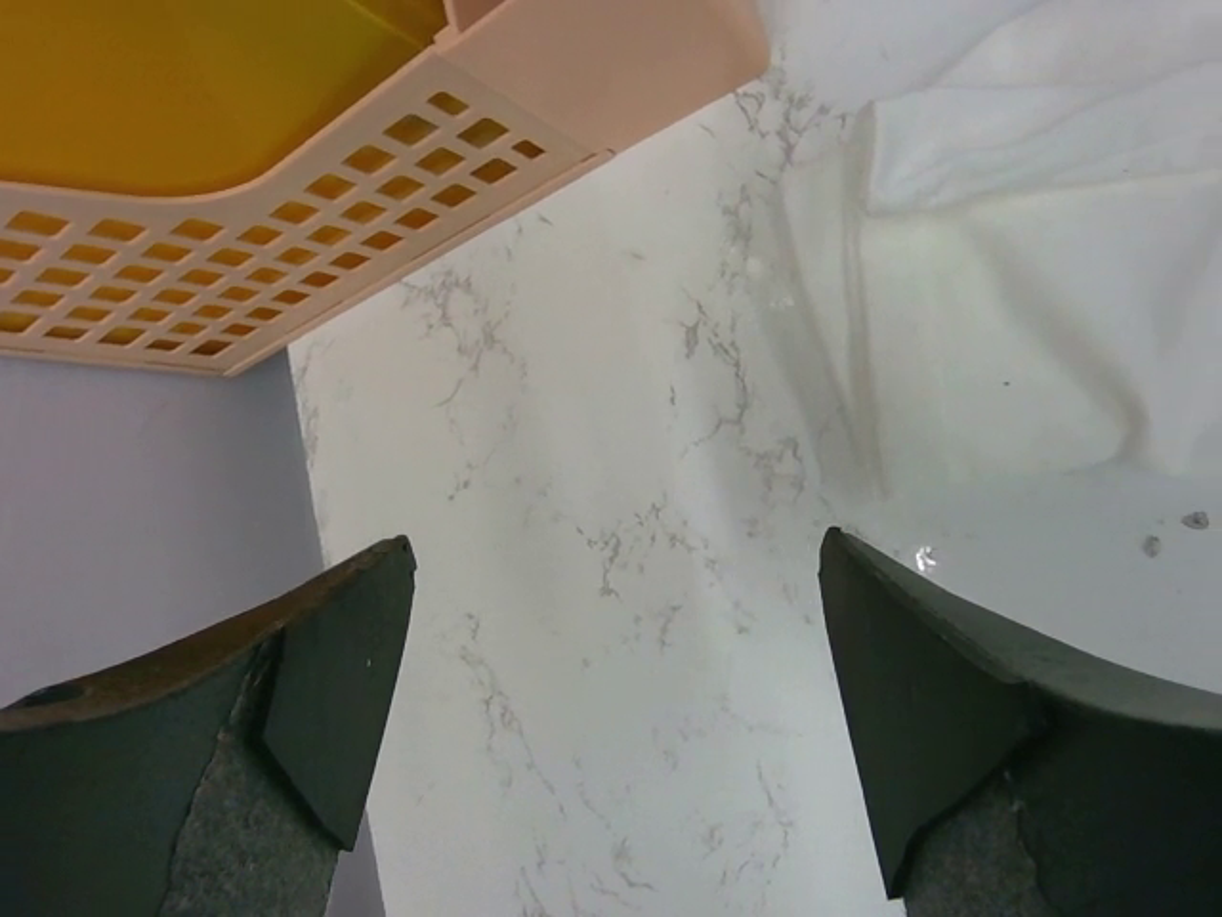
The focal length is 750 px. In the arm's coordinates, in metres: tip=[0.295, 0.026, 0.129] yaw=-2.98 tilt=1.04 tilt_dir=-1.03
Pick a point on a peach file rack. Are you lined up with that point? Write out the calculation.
Peach file rack: at (527, 90)
Spot straight below the gripper: (801, 532)
Offset right in the image ≈ -0.064 m
Offset up in the image ≈ 0.139 m
Image right, in the arm's axes = (cos(yaw), sin(yaw)) = (cos(-2.98), sin(-2.98)) = (-0.987, -0.161)
Image up, in the arm's axes = (-sin(yaw), cos(yaw)) = (0.161, -0.987)
Move = offset right × image right + offset up × image up = -0.064 × (-0.987, -0.161) + 0.139 × (0.161, -0.987) = (0.086, -0.127) m
Goal = tip + move = (0.295, 0.026) + (0.086, -0.127) = (0.381, -0.101) m
Length of the move = √(0.086² + (-0.127)²) = 0.153 m
Lined up (within 0.02 m)? 0.153 ≥ 0.02, so no
